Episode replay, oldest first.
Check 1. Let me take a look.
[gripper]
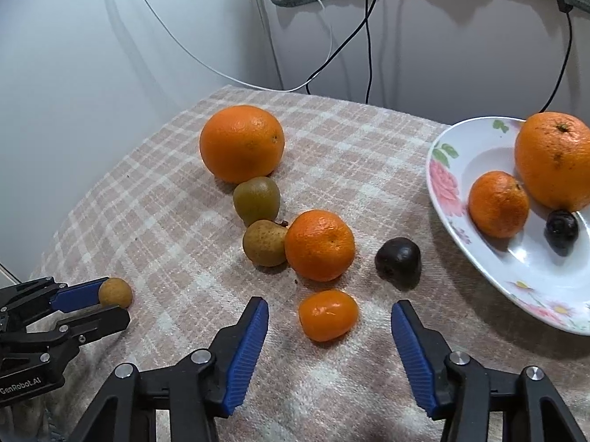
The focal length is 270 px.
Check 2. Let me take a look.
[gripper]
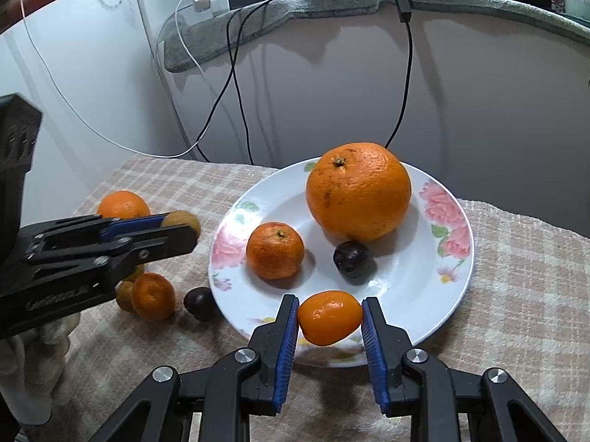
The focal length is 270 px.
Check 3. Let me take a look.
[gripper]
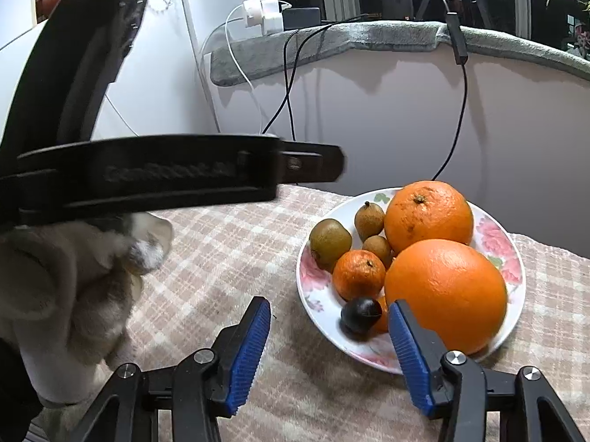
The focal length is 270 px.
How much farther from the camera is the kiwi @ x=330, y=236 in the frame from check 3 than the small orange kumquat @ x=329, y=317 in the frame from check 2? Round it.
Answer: 4 inches
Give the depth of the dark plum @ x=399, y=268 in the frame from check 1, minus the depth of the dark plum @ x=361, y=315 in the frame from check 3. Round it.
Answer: -1 inch
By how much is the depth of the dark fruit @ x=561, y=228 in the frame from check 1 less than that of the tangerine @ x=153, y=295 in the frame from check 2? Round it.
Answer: 2 inches
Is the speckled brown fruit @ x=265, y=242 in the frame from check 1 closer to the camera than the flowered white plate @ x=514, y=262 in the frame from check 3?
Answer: yes
